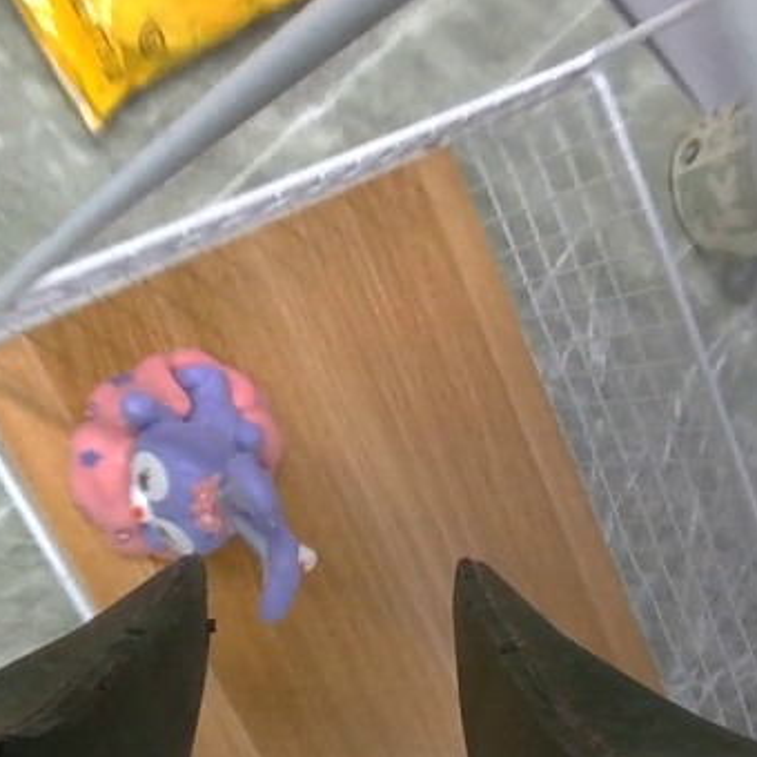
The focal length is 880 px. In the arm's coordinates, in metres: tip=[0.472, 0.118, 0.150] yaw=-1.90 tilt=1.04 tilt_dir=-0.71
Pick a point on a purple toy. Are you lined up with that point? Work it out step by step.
Purple toy: pixel (201, 482)
Where the gripper would land if it went straight down: (119, 554)
Error right in the image ≈ 0.002 m
Error up in the image ≈ 0.019 m
Image right, in the arm's axes = (cos(yaw), sin(yaw)) = (cos(-1.90), sin(-1.90)) = (-0.323, -0.946)
Image up, in the arm's axes = (-sin(yaw), cos(yaw)) = (0.946, -0.323)
Move = error right × image right + error up × image up = 0.002 × (-0.323, -0.946) + 0.019 × (0.946, -0.323) = (0.017, -0.008) m
Goal = tip + move = (0.472, 0.118) + (0.017, -0.008) = (0.489, 0.110) m
Length of the move = √(0.017² + (-0.008)²) = 0.019 m
Lined up (within 0.02 m)? 0.019 < 0.02, so yes
